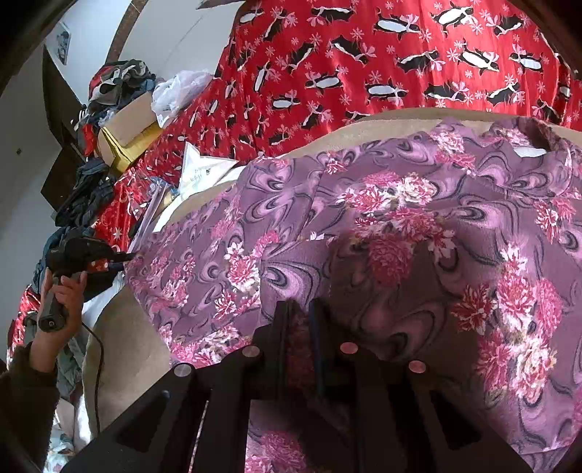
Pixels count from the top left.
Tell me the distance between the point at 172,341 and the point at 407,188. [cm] 19.3
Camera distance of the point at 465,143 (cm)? 11.4
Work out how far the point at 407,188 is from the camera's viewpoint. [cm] 12.5
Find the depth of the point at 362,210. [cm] 13.5
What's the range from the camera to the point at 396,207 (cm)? 12.2
